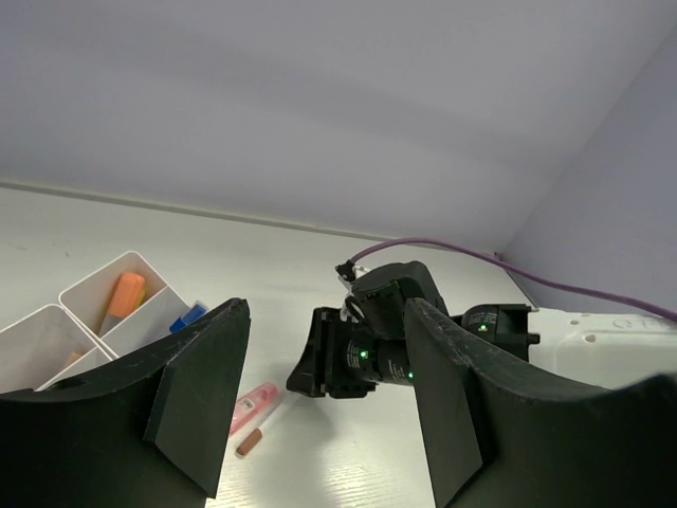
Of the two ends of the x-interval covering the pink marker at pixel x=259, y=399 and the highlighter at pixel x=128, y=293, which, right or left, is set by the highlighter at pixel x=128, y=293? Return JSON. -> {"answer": "left"}
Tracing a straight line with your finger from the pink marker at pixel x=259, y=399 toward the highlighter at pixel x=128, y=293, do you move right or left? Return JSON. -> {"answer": "left"}
